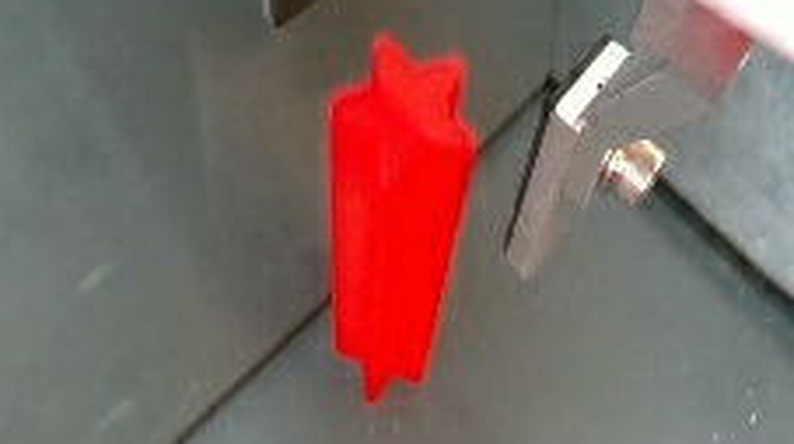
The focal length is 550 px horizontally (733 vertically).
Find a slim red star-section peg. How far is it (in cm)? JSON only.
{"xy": [400, 145], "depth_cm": 12.4}
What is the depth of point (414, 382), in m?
0.21
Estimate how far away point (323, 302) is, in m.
0.21
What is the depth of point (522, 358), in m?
0.21
